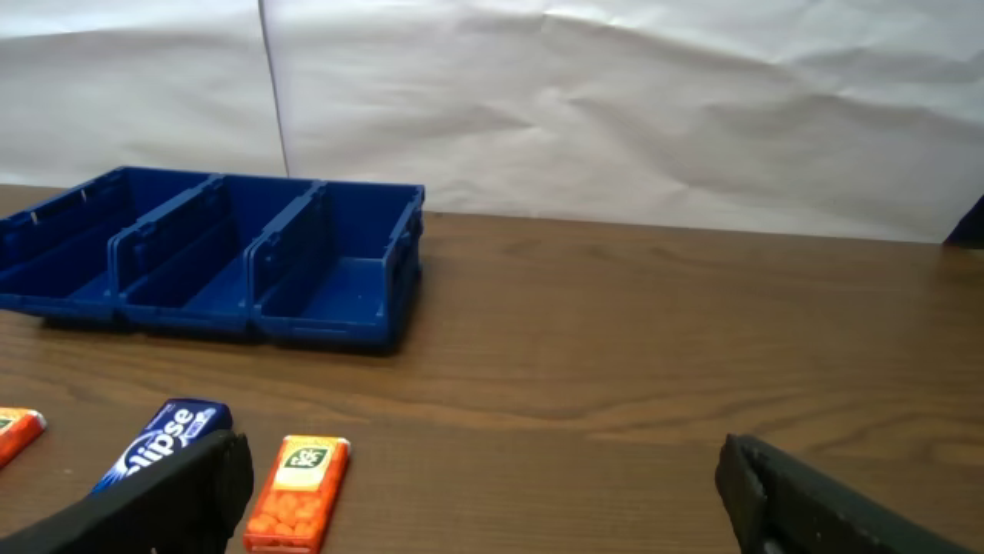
To touch the blue pack, the robot must shift its gripper 182 millimetres left, 131 millimetres down and 122 millimetres forward.
In the wrist camera view, aligning the jaws with the orange box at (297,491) takes a move of 102 millimetres left and 146 millimetres down.
The tray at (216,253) is located 446 millimetres from the end effector's fingertips.
The along-axis distance from the fingertips to the orange box works out to 103 millimetres.
